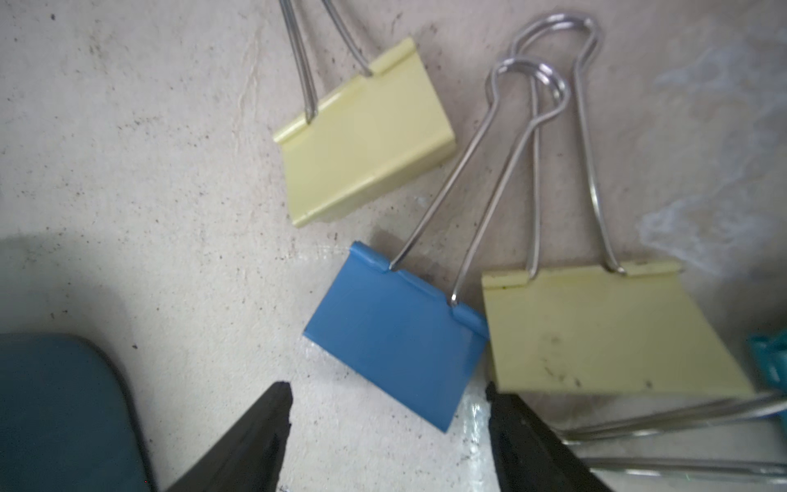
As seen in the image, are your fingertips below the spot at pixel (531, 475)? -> No.
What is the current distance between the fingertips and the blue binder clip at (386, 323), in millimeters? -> 27mm.
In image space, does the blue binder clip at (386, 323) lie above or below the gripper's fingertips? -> Above.
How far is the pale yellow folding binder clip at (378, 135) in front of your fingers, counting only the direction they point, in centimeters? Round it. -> 2cm.
